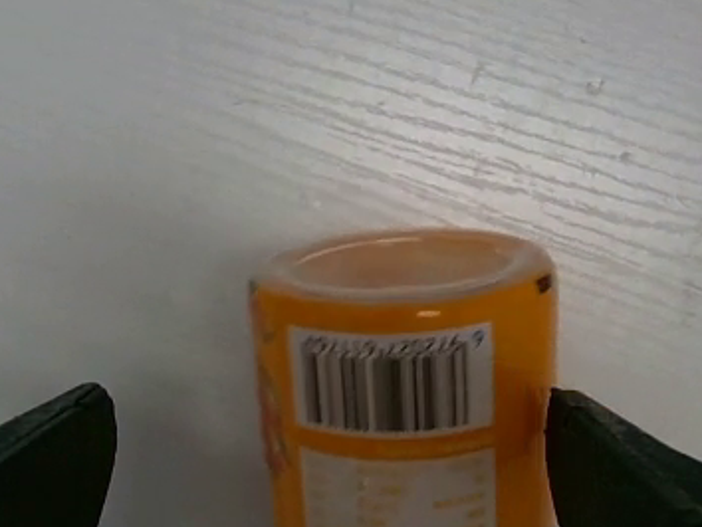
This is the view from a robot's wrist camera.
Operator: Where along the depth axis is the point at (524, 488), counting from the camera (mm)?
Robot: 147 mm
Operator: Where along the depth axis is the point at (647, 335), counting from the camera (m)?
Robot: 0.202 m
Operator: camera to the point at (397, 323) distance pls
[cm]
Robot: 13.3 cm
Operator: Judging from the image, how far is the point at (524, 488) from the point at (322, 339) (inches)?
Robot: 2.0 in
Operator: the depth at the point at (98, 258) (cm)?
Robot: 20.5 cm
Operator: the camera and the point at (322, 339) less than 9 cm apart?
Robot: No
